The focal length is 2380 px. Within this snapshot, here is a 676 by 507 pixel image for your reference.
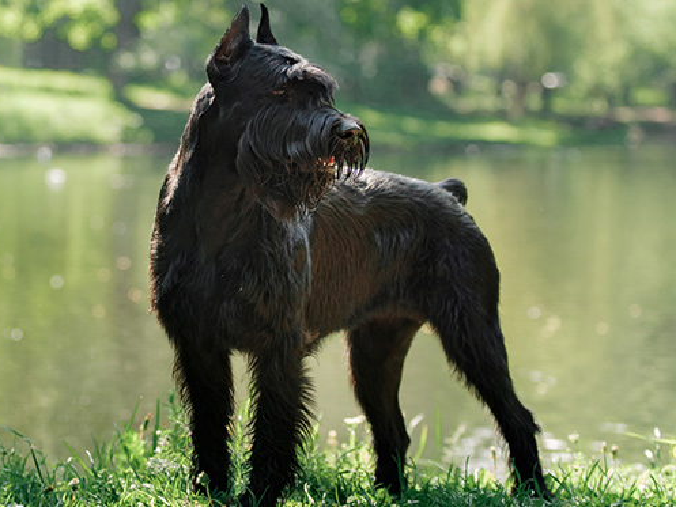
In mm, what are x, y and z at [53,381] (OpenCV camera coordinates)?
(-2263, 1019, 18908)

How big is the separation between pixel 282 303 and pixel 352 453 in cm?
326

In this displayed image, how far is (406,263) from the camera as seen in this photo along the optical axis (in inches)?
347

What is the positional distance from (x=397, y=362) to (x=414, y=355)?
470 inches

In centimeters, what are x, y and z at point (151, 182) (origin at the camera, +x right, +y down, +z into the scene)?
(-387, -147, 4937)

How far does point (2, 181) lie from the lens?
162 ft

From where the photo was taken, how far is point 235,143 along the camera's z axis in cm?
756

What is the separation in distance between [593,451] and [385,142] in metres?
60.7

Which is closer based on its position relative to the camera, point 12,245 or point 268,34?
point 268,34

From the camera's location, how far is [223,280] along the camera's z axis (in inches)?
300

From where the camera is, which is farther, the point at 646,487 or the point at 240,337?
the point at 646,487

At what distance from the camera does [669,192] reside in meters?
49.0

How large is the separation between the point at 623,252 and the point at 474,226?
2400 cm

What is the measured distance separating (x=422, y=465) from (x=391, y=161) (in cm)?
5038

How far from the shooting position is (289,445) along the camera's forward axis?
803 centimetres

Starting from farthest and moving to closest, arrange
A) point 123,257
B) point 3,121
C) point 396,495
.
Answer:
point 3,121
point 123,257
point 396,495

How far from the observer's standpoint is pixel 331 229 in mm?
8440

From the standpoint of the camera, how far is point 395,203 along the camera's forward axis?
8.82m

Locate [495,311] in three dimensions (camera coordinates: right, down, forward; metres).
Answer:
(0.60, 0.22, 9.11)

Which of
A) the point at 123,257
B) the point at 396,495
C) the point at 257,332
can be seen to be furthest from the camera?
the point at 123,257

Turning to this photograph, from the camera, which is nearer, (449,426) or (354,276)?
(354,276)

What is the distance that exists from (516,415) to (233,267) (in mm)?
1857

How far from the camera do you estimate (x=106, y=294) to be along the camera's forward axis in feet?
84.8
